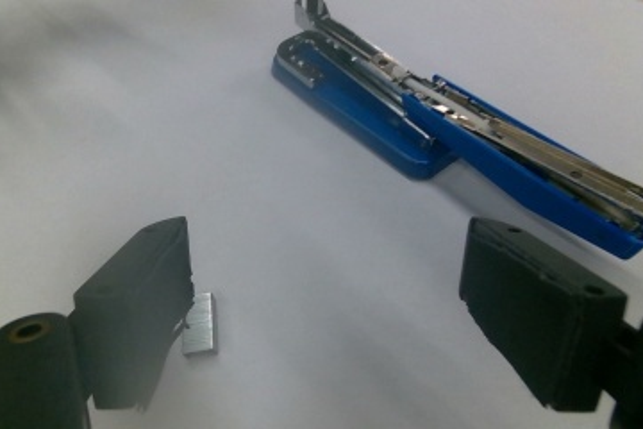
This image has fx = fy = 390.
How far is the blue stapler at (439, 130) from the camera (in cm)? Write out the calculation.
Real size ≈ 21.2 cm
Opposite edges: (284, 41), (641, 247)
Size in the image = √((641 − 284)² + (247 − 41)²) = 412 px
Depth = focal length × real size / size in the image = 390 × 21.2 / 412 = 20.1 cm
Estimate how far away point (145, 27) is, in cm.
30.9
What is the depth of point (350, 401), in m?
0.144
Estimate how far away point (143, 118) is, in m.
0.244
